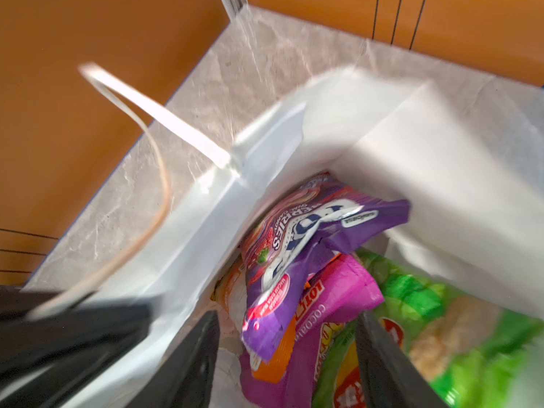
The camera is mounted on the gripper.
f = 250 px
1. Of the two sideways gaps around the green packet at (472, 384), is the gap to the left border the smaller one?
No.
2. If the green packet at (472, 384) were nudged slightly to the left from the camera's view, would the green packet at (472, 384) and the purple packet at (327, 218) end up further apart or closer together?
Closer together.
